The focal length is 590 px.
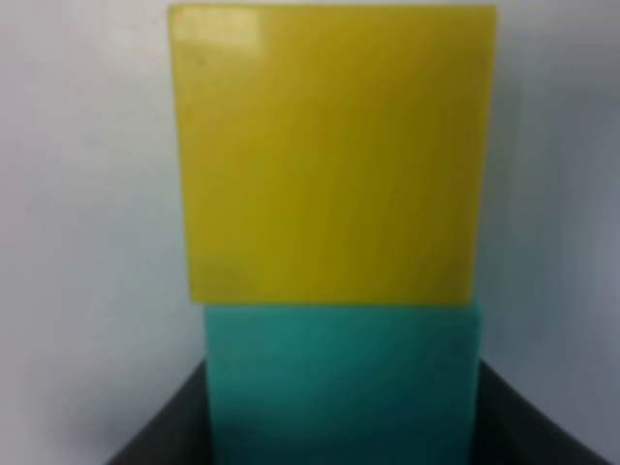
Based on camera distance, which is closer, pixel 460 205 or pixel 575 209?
pixel 460 205

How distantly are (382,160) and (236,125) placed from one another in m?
0.022

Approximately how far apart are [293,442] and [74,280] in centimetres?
5.7

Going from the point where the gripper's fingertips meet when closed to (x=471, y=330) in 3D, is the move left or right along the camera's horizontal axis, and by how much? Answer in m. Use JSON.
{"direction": "right", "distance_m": 0.023}

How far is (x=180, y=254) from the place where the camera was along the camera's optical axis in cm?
12.2

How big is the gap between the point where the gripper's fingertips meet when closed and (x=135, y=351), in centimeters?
4.2

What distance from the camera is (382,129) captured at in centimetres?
8.7

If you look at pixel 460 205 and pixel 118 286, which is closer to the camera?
pixel 460 205

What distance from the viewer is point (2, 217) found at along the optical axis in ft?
0.390

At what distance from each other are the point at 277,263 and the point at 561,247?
0.065 metres

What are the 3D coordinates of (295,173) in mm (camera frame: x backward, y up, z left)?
(-89, 9, 2)

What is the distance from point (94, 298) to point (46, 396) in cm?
2.7

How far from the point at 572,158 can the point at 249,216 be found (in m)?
0.068

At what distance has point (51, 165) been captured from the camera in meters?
0.116

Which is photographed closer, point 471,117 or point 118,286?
point 471,117

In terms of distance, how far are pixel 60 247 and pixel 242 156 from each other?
0.054m

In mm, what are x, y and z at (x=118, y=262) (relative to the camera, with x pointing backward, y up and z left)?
(-122, -6, 40)

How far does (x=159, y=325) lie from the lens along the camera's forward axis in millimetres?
127

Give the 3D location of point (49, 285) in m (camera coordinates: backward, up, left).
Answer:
(-0.124, -0.011, 0.054)

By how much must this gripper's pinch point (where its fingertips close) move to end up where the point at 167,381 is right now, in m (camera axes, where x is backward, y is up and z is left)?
(-0.012, -0.003, 0.035)

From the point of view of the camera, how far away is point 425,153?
3.45 inches

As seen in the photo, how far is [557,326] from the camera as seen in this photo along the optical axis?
12.9 centimetres

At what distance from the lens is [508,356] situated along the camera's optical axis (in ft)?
0.436

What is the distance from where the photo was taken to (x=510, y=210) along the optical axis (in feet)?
0.398
